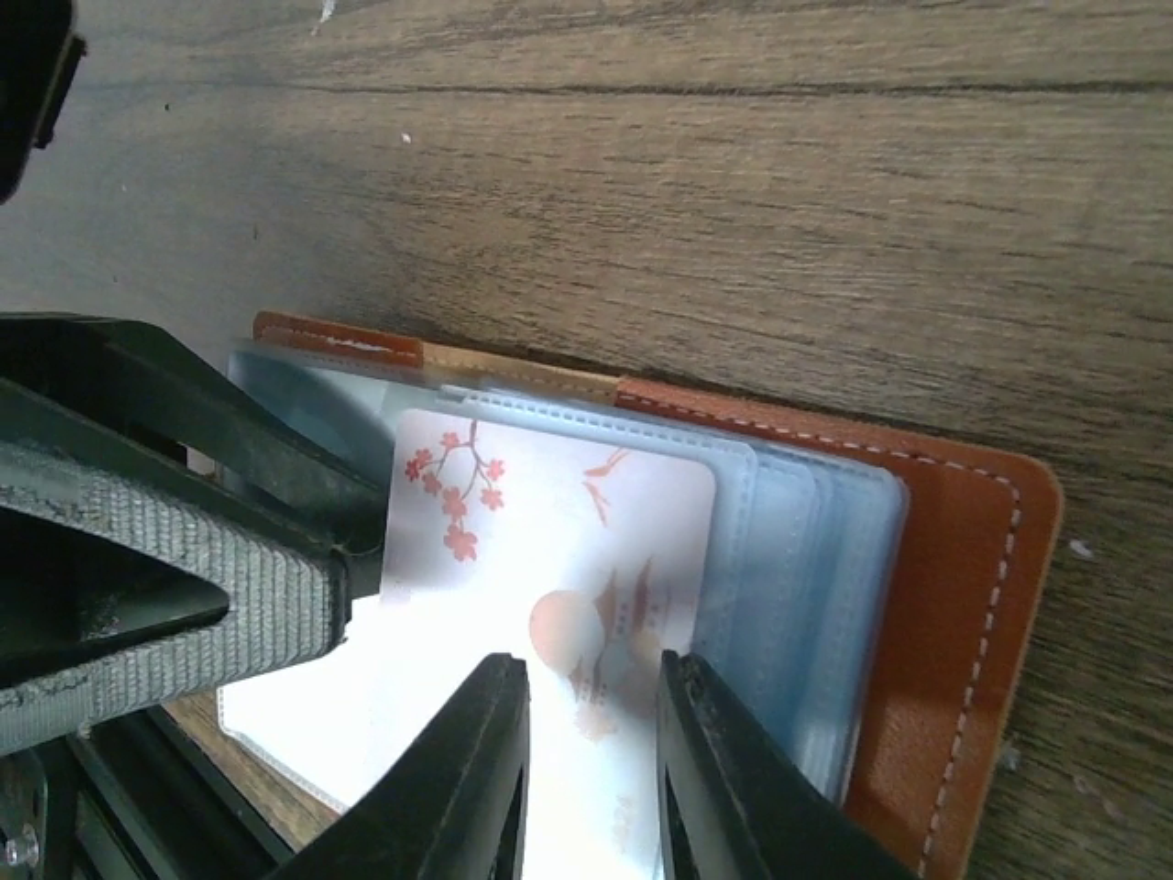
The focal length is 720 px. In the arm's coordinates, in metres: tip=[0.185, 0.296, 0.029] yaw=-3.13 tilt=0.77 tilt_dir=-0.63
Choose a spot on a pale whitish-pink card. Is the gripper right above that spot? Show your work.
Pale whitish-pink card: pixel (543, 549)
Going straight down, the gripper lands at: (629, 681)
Gap right in the picture ~ -0.014 m
Gap up in the picture ~ 0.018 m
Picture right, in the arm's axes = (cos(yaw), sin(yaw)) = (cos(-3.13), sin(-3.13)) = (-1.000, -0.012)
Picture up, in the arm's axes = (-sin(yaw), cos(yaw)) = (0.012, -1.000)
Move = gap right * picture right + gap up * picture up = -0.014 * (-1.000, -0.012) + 0.018 * (0.012, -1.000) = (0.014, -0.018) m
Target = tip + move = (0.185, 0.296) + (0.014, -0.018) = (0.199, 0.278) m
Distance to move = sqrt(0.014**2 + (-0.018)**2) = 0.023 m
Lined up (within 0.02 m)? 0.023 >= 0.02, so no
